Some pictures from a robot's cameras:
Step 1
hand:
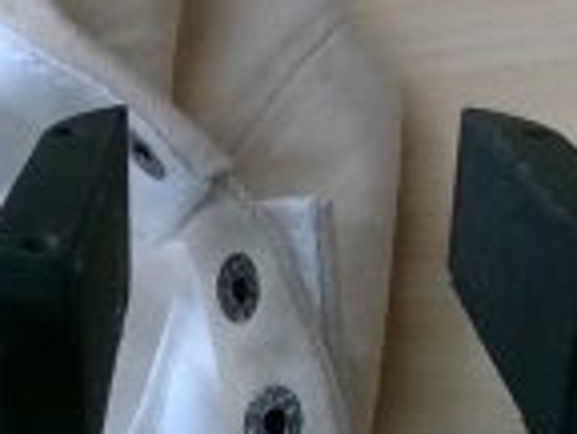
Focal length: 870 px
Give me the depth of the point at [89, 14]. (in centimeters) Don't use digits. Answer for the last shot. thirteen centimetres
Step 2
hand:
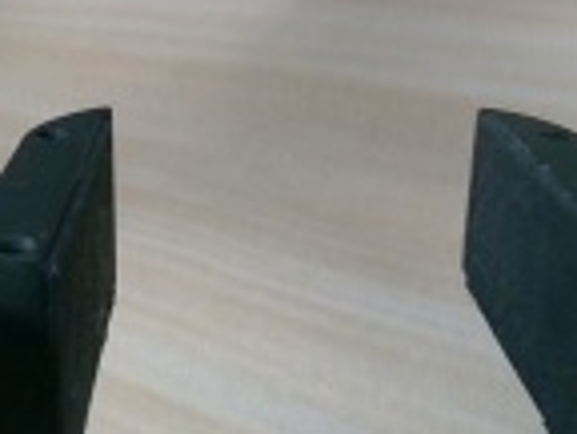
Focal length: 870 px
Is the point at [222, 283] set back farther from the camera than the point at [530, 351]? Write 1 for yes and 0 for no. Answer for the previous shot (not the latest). 1
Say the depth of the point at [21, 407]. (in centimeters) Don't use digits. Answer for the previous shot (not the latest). eight centimetres
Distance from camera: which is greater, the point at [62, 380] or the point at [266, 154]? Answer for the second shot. the point at [266, 154]
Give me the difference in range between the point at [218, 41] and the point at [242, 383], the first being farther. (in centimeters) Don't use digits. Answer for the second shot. five centimetres
